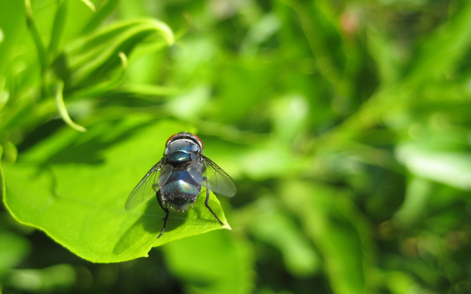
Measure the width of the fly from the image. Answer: 1.2 cm, roughly.
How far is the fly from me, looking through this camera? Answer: The fly sits about 6.6 cm away.
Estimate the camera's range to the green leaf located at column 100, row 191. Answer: It's about 6.2 cm away.
